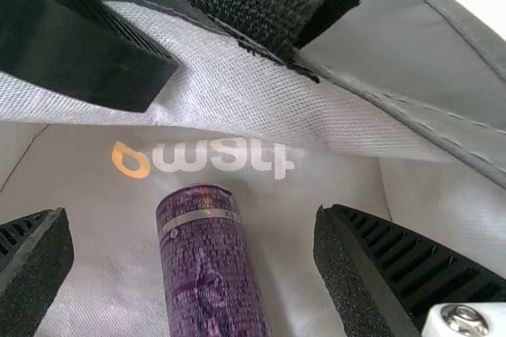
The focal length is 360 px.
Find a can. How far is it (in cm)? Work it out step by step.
Pixel: (214, 294)
Opposite edges: (167, 306), (259, 295)
Size in the image = √((259 - 167)² + (306 - 295)²) = 93 px
Real size ≈ 5.3 cm
Distance from the camera = focal length × real size / size in the image = 360 × 5.3 / 93 = 20.5 cm
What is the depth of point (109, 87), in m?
0.109
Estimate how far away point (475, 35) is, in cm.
13.4
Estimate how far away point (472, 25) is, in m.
0.139
